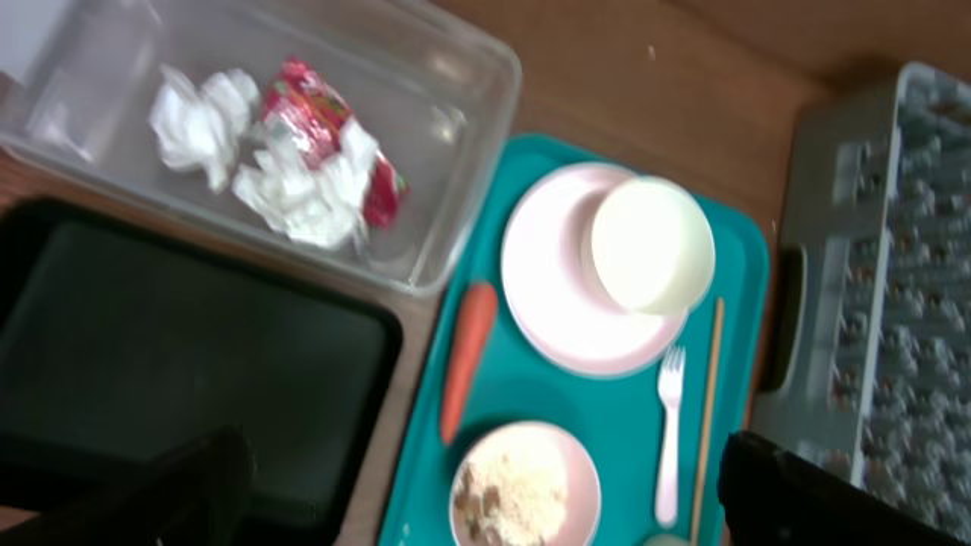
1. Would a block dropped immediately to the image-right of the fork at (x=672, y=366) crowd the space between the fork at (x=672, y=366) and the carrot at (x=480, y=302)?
no
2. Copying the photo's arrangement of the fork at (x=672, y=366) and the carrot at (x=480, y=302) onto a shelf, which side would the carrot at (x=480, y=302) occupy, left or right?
left
